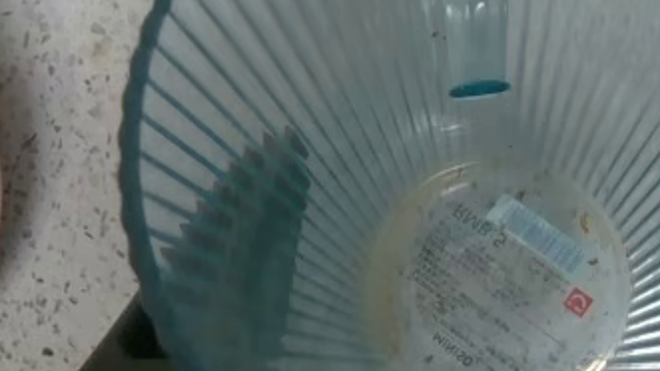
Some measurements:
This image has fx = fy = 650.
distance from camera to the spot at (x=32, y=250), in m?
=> around 0.224 m
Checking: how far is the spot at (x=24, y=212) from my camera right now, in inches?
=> around 8.9 in
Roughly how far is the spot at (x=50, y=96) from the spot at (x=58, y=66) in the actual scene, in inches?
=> around 0.4 in
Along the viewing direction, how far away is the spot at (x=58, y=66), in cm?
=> around 23.2 cm
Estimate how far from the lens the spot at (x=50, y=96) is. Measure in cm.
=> around 23.1 cm
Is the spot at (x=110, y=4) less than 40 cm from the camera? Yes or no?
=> yes
